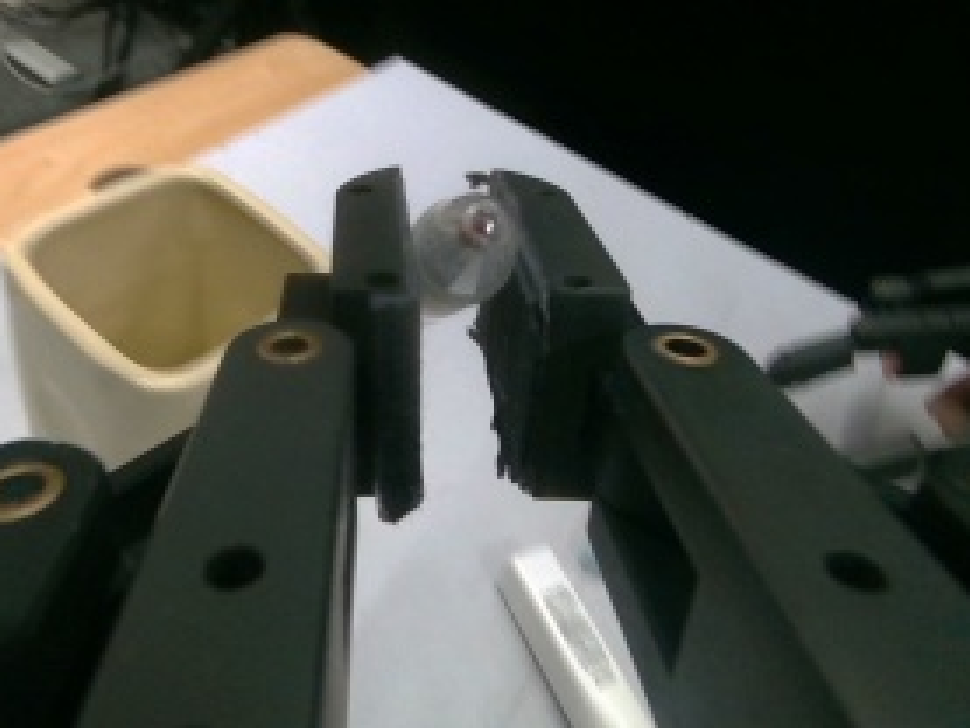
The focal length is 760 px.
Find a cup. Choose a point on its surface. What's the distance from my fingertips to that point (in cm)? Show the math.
Where the fingertips would meet: pixel (426, 275), depth: about 10.8 cm
Cup: pixel (148, 299), depth: about 28.0 cm
Forward = object depth - fingertip depth = 28.0 - 10.8 = 17.2 cm
Right of the fingertips: about -9.5 cm
Down from the fingertips: about 0.1 cm
Distance = sqrt(forward^2 + right^2 + down^2) = sqrt(17.2^2 + (-9.5)^2 + 0.1^2) = 19.6 cm
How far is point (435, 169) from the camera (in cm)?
49.4
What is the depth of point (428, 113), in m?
0.54
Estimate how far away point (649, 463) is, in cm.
7.4
